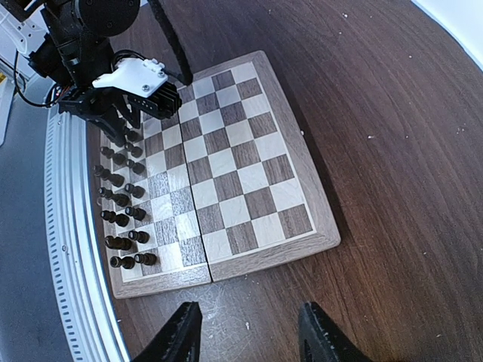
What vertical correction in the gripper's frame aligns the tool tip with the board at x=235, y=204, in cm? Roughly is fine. Down 5 cm.
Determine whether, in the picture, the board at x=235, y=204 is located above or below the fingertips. Above.
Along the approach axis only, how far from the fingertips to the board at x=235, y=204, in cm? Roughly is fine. 19 cm.
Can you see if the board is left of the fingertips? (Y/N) Y.
